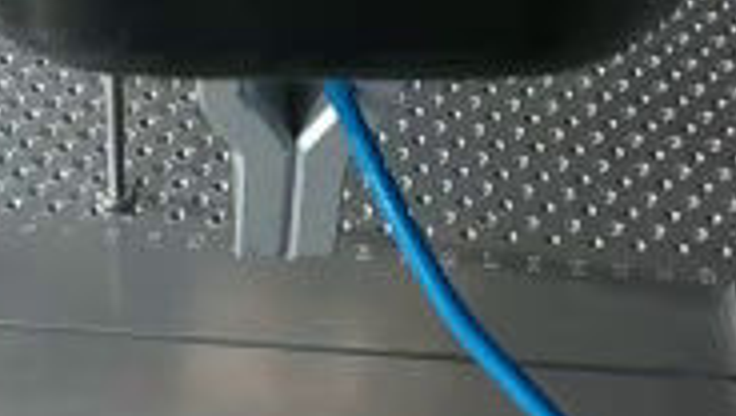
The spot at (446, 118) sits 64.6cm from the camera.
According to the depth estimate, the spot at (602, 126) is 65.8cm from the camera.
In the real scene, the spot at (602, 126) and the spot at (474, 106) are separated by 6.6cm, point to point.
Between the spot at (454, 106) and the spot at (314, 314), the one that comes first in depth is the spot at (314, 314).
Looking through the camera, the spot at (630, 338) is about 57.2cm away.
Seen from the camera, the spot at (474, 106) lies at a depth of 65.5cm.
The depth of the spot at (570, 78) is 67.9cm.
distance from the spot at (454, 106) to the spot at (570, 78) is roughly 7.0cm
